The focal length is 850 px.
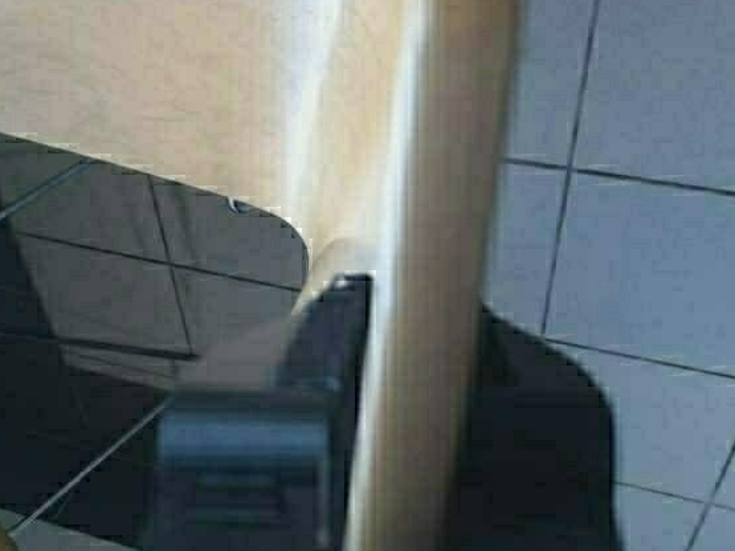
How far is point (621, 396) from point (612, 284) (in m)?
0.20

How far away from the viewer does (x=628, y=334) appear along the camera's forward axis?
110.4 centimetres

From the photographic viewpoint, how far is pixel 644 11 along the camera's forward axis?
2.757 ft

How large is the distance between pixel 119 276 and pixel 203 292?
13.5cm

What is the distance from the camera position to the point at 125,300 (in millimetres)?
1343

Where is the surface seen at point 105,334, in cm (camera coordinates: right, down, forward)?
(-42.3, 9.5, 141.2)

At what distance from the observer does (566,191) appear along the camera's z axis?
99.5 centimetres

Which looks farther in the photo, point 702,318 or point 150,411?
point 150,411

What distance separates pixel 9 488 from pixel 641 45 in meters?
1.31

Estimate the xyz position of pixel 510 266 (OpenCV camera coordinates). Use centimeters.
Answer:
(18.1, -1.1, 108.9)

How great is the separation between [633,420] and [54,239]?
0.88 metres

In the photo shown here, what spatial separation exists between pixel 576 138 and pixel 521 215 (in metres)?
0.13

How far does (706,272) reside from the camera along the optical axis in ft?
3.31

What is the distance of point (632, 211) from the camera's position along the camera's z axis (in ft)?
3.24

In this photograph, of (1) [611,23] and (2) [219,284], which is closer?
(1) [611,23]

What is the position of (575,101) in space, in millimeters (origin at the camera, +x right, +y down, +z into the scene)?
(225, -189, 921)

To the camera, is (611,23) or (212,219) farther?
(212,219)

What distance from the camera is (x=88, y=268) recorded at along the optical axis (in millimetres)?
1318

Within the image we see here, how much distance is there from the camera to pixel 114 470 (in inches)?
64.38

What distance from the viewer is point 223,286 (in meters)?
1.26

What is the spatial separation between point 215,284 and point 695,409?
69.5 cm
